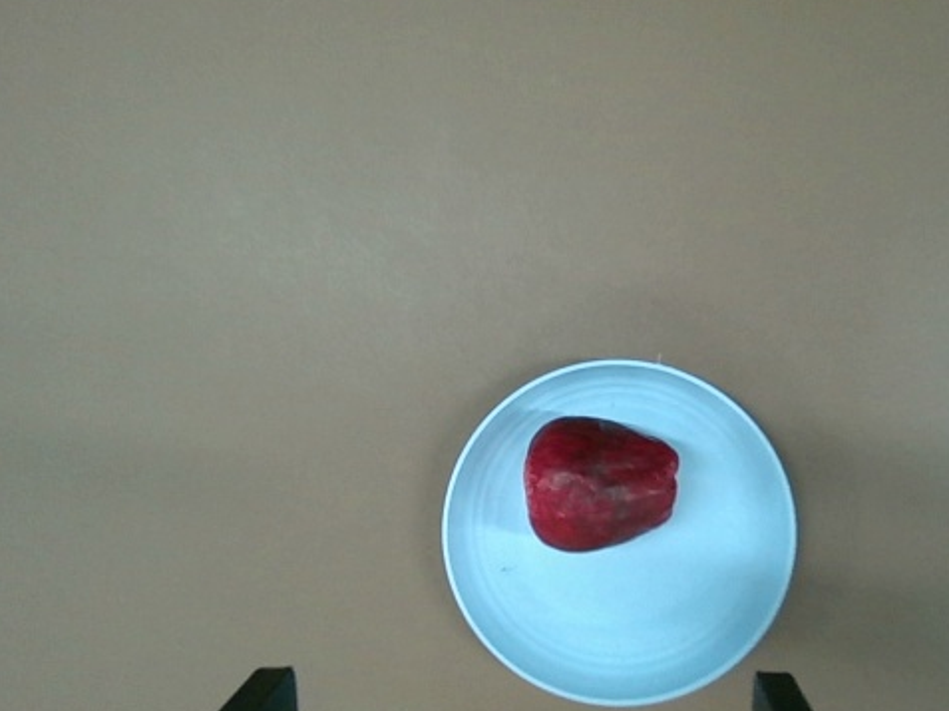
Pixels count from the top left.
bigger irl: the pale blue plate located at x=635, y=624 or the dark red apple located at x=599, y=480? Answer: the pale blue plate
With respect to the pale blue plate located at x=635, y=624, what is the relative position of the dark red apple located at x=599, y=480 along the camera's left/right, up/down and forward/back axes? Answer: 2.4 centimetres left, 9.1 centimetres up and 9.4 centimetres back
